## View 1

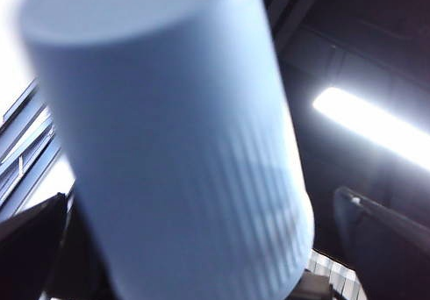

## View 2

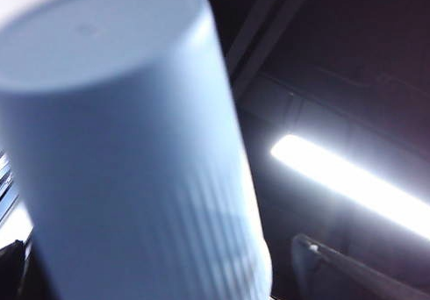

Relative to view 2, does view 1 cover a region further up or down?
Down.
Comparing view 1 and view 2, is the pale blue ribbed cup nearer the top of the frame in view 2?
No.
